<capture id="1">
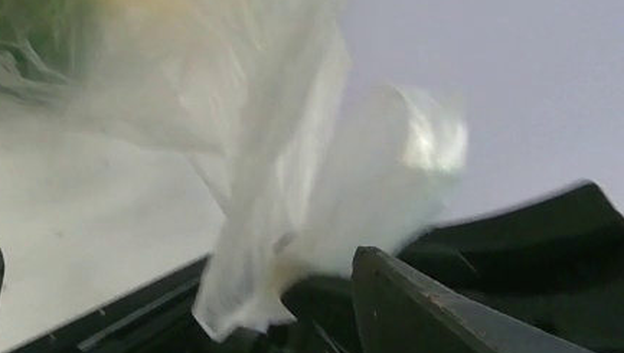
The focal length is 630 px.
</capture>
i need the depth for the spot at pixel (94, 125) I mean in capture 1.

35.2 cm

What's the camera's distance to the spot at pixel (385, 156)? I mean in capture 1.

16.6 cm

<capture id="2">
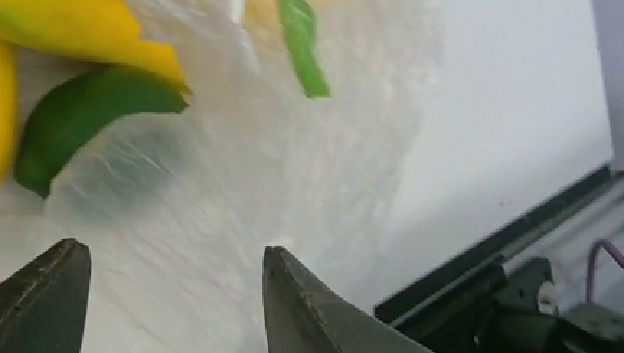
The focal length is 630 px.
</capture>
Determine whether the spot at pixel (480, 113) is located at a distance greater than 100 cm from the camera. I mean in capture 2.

no

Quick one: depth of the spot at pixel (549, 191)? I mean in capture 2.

61.1 cm

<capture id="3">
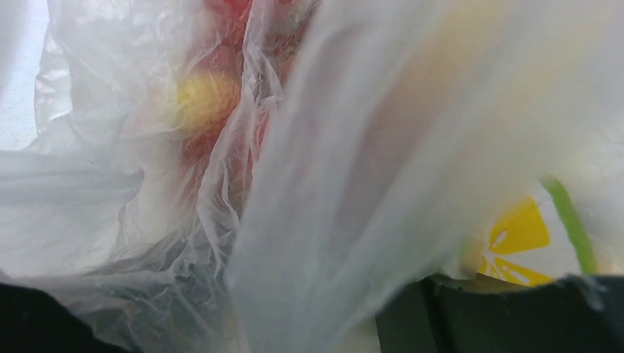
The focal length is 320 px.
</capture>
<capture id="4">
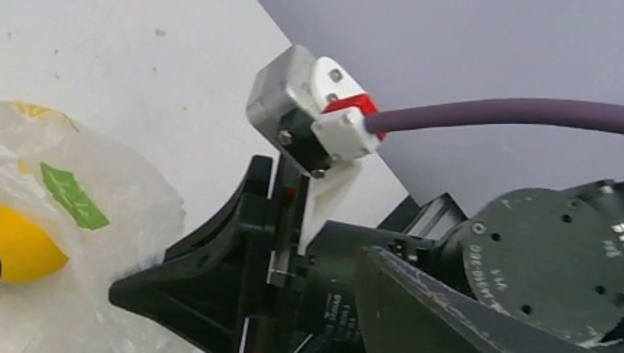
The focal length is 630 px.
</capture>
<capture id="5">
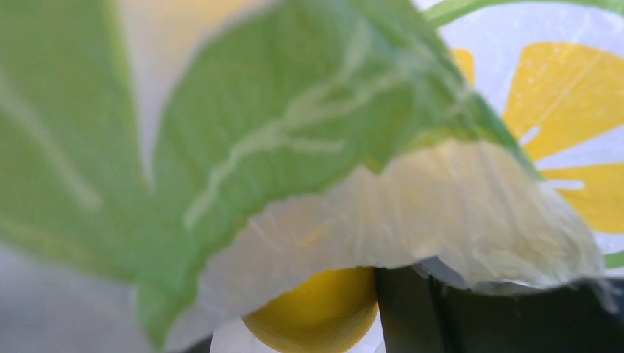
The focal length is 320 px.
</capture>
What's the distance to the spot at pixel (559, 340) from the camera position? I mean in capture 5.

2.9 cm

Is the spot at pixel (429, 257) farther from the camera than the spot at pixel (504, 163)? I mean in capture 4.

no

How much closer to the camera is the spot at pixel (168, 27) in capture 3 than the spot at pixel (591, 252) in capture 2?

49.5 cm

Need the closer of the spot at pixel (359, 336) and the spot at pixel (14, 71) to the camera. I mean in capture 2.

the spot at pixel (359, 336)

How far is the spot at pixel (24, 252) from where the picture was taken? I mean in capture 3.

15.4 cm

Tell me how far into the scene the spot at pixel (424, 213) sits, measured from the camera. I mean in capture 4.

81.7 cm

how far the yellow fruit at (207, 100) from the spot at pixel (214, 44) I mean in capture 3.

3.0 cm

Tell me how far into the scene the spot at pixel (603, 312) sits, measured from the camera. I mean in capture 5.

3.0 cm

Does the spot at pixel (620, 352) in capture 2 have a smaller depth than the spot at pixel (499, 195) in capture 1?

yes

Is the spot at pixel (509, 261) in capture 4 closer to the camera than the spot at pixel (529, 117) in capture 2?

yes

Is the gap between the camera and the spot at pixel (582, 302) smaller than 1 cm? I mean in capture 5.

no

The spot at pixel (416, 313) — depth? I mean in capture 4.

11.1 cm

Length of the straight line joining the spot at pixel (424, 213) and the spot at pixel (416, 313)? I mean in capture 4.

71.6 cm

